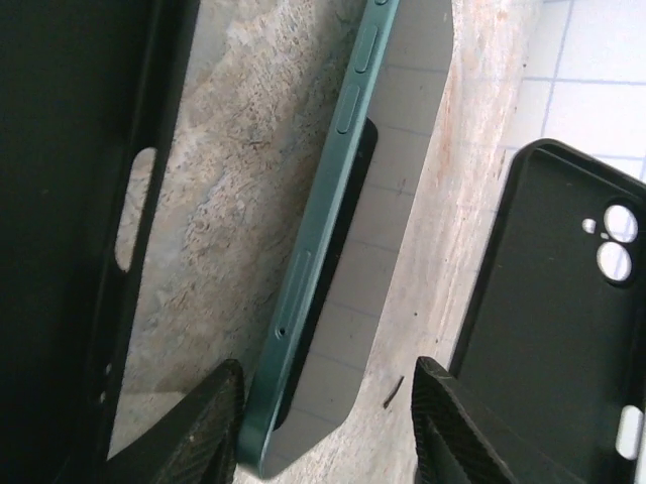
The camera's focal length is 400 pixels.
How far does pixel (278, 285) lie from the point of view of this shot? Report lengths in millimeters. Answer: 106 mm.
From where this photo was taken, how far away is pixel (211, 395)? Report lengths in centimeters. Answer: 7 cm.
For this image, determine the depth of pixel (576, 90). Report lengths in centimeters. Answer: 39 cm.
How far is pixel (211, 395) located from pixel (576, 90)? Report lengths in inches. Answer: 18 in.
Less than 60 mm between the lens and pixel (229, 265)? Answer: No.
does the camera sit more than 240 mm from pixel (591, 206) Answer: No.
